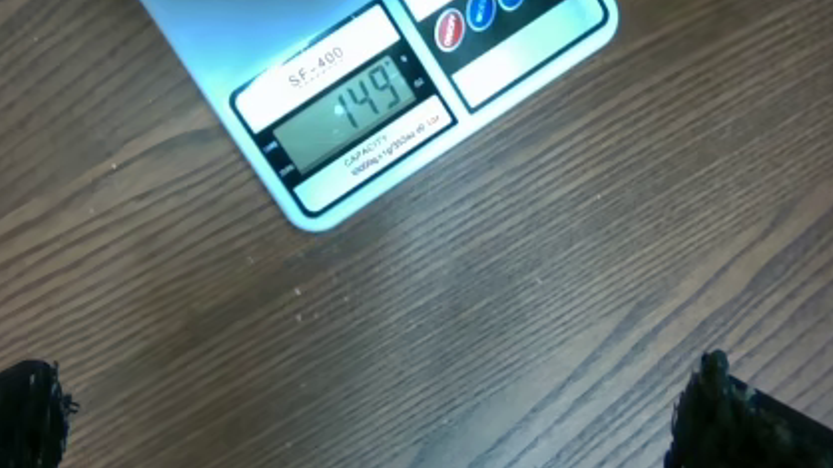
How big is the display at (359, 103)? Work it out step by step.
Real size ≈ 5.2 cm
Edge pixels: (288, 151), (402, 75)
Size in the image = √((402 - 288)² + (151 - 75)²) = 137 px
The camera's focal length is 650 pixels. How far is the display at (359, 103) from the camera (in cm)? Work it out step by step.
Depth = focal length × real size / size in the image = 650 × 5.2 / 137 = 24.7 cm
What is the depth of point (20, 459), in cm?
8.5
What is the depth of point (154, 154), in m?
0.259
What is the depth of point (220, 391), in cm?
26.0
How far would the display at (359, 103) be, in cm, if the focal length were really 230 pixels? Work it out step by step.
Depth = focal length × real size / size in the image = 230 × 5.2 / 137 = 8.7 cm
